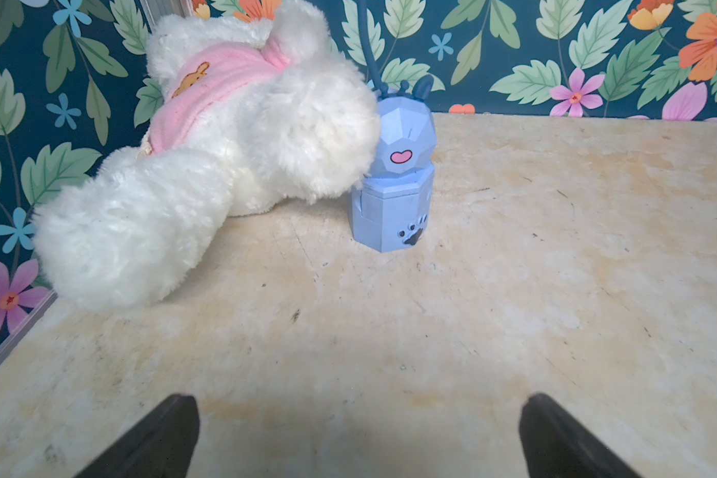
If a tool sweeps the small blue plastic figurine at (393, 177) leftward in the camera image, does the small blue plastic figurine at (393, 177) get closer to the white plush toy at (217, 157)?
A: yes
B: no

A

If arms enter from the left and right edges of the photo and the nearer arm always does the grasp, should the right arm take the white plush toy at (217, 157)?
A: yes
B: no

B

